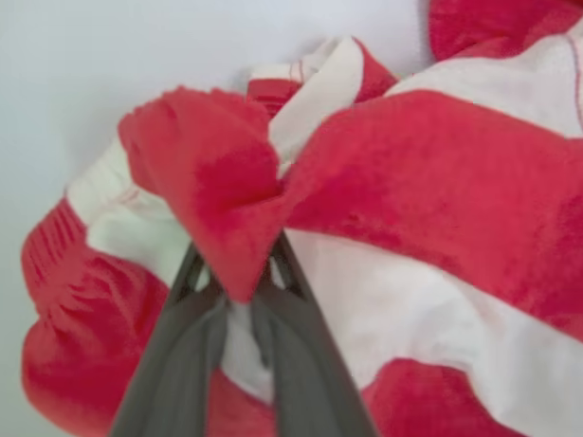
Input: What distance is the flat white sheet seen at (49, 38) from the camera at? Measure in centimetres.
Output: About 14.8 centimetres
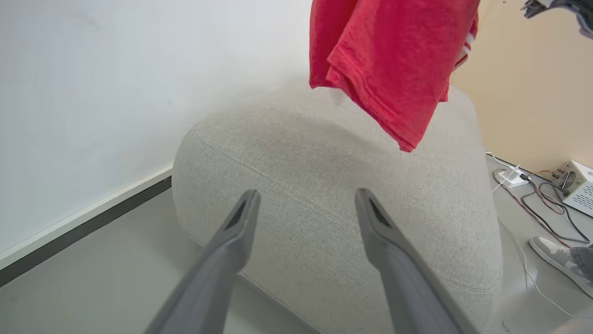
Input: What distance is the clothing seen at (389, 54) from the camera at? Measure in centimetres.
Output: About 24.7 centimetres
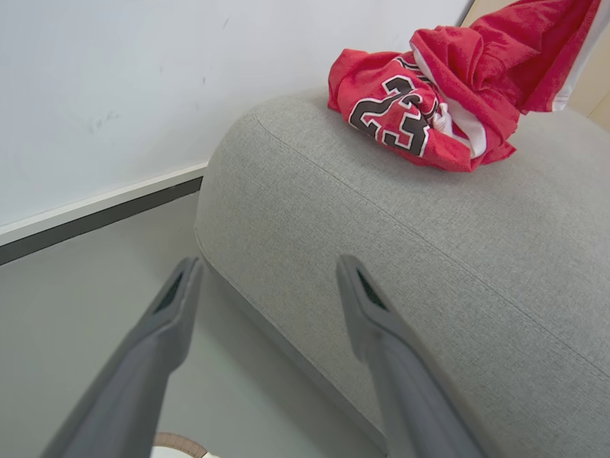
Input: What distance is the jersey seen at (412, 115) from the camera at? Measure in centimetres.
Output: About 33.2 centimetres
